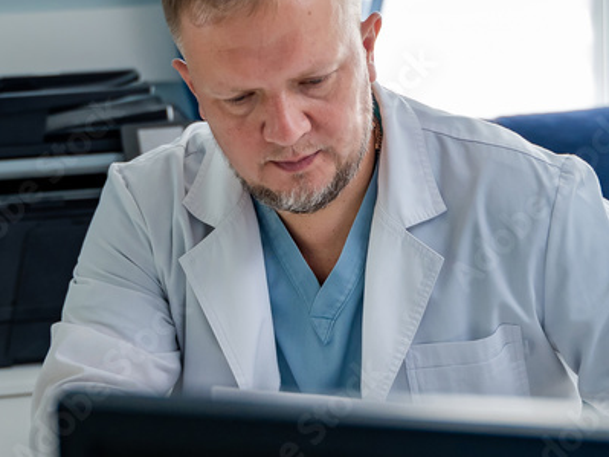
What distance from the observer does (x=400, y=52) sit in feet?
10.3

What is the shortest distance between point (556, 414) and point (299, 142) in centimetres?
94

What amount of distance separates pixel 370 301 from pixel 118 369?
314mm

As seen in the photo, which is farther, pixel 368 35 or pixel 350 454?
pixel 368 35

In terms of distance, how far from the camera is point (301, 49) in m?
1.36

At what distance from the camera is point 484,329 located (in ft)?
4.94

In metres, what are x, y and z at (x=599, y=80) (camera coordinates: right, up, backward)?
(0.76, 0.39, -3.24)

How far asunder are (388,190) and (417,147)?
0.08 m

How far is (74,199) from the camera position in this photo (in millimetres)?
2382

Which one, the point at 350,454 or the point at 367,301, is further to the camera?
the point at 367,301

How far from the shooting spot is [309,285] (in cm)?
154

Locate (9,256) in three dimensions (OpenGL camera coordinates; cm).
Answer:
(-58, -5, -234)

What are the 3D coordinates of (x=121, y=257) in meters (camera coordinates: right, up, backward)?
(-0.24, -0.04, -1.57)

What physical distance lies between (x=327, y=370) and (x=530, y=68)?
6.10 ft

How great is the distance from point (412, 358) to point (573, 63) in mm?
1931

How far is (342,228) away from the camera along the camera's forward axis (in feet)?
5.09

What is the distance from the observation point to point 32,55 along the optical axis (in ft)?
9.74

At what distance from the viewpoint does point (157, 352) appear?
1533 mm

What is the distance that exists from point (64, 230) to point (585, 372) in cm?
120

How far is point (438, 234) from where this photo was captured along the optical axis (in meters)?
1.52

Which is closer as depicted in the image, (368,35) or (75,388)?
(75,388)
